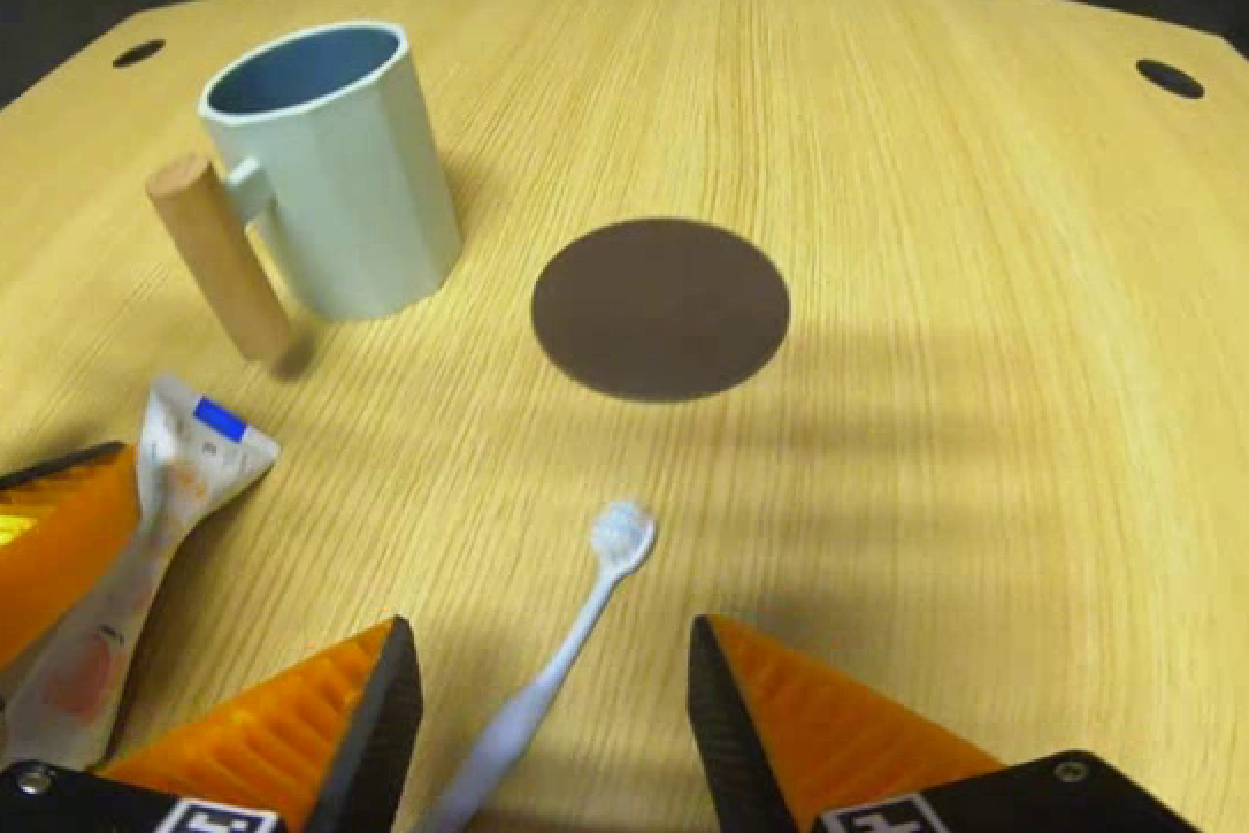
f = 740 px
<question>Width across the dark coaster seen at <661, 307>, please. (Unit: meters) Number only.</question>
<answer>0.085</answer>
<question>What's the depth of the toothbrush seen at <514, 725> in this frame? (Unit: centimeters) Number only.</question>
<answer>14.4</answer>
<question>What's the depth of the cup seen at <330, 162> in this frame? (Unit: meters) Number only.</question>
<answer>0.203</answer>
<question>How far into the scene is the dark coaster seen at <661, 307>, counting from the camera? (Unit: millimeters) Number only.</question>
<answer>236</answer>
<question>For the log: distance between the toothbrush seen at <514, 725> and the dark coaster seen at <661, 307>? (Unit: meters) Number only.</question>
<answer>0.149</answer>
